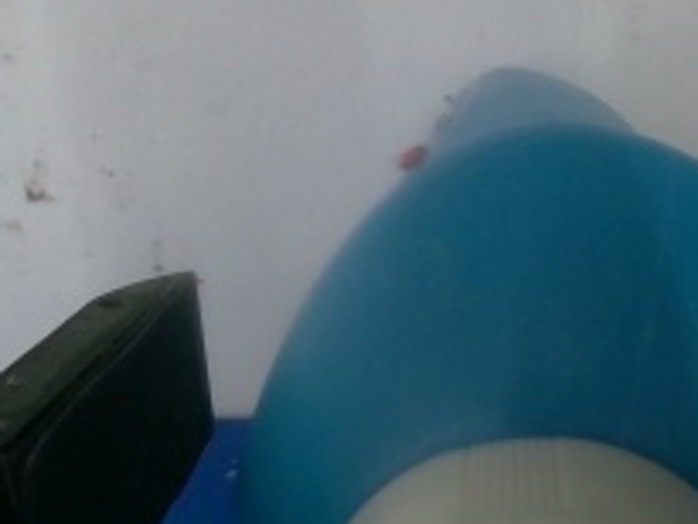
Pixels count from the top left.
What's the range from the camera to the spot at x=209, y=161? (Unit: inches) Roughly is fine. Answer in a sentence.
The z-distance from the camera to the spot at x=209, y=161 is 9 inches.
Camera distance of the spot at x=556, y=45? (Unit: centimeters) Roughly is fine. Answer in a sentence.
In this image, the depth of the spot at x=556, y=45 is roughly 20 centimeters.
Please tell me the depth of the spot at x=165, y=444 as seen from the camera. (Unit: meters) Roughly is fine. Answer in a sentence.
Relative to the camera, the spot at x=165, y=444 sits at a depth of 0.09 meters.
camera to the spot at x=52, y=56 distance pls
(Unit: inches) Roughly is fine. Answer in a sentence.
In this image, the depth of the spot at x=52, y=56 is roughly 9 inches.
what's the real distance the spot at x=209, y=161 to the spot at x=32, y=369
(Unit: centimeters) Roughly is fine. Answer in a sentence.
The segment joining the spot at x=209, y=161 and the spot at x=32, y=369 has a length of 15 centimeters.
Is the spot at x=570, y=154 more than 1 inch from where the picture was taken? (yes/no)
Yes.
